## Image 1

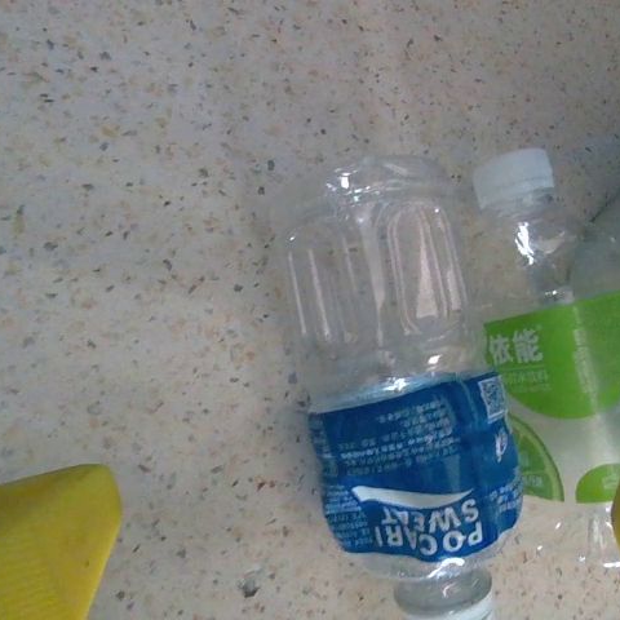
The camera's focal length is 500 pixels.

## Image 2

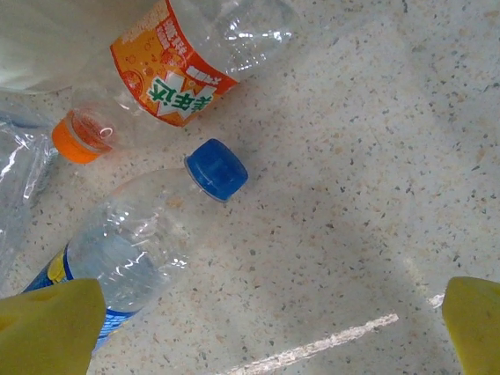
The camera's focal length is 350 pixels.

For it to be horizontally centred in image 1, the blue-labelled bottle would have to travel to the left.
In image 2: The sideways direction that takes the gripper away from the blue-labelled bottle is right.
